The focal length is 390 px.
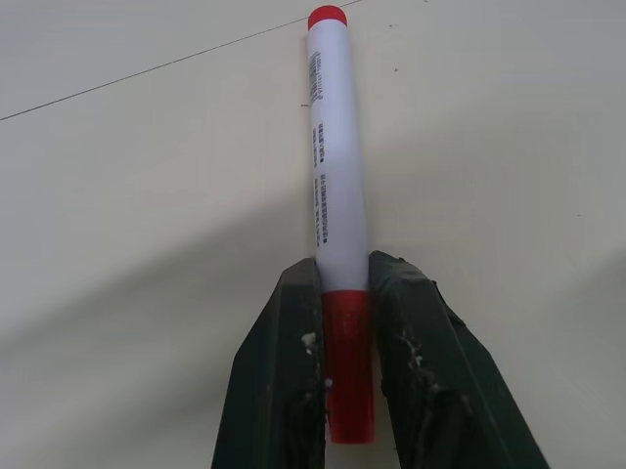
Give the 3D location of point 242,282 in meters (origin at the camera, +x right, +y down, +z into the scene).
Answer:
(-0.019, 0.013, 0.105)

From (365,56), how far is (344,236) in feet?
0.250

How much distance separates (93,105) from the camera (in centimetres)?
13.9

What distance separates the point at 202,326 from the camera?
0.335 feet

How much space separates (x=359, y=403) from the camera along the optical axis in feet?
0.280

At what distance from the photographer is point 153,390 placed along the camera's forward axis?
0.313 ft

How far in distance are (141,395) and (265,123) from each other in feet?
0.285

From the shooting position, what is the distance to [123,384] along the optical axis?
0.317ft

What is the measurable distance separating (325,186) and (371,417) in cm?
5.8

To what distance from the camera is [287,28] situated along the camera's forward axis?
0.476 ft

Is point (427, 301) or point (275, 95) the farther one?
point (275, 95)

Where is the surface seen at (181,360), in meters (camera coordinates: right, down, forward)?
(-0.033, 0.032, 0.099)

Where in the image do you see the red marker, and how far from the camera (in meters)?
[336, 194], 0.103 meters

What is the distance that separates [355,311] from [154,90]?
0.109 meters

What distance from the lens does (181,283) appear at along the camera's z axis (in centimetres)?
10.8

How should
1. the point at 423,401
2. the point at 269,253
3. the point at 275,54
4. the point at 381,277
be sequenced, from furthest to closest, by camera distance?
the point at 275,54, the point at 269,253, the point at 381,277, the point at 423,401

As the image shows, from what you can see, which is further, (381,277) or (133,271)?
(133,271)

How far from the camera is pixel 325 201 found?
0.103m
